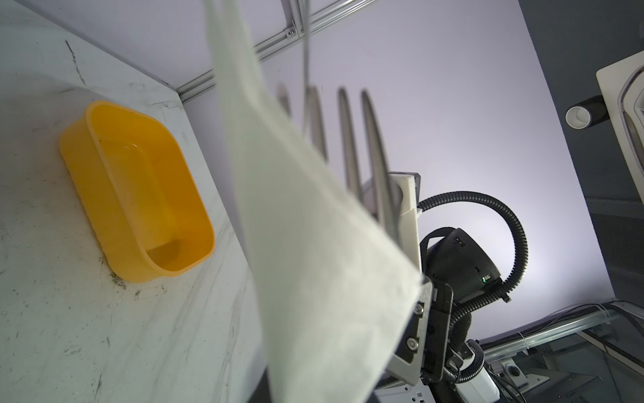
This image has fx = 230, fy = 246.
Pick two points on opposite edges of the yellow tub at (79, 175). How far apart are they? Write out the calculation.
True span ≈ 16.4 cm
Opposite edges: (85, 210), (187, 167)
Span in the image = √((187 - 85)² + (210 - 167)²) = 111 px
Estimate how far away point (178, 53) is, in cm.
55.8
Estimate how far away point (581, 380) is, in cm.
52.2
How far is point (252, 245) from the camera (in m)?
0.063
